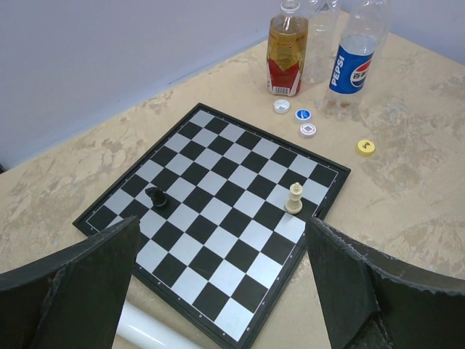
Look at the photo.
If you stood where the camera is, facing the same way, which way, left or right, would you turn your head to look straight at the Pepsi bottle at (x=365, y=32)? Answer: right
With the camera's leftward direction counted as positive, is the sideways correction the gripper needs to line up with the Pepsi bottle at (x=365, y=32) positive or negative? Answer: negative
